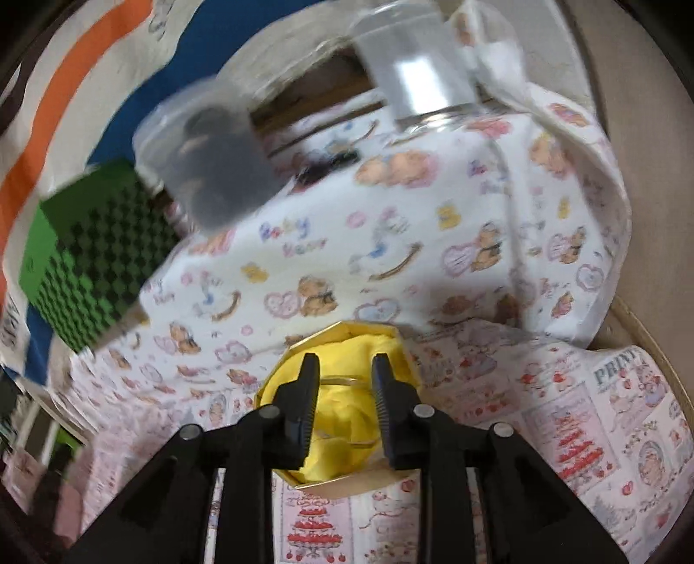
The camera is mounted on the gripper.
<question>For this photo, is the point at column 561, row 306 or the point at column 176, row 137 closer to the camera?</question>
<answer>Going with the point at column 176, row 137.</answer>
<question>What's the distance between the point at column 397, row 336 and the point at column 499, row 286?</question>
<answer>Just about 10.1 centimeters.</answer>
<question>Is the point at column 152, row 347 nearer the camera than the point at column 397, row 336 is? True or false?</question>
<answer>False</answer>
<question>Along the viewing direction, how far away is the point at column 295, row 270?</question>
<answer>Around 17.1 centimeters.</answer>
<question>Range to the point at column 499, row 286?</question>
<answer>That's 18.9 centimeters.</answer>
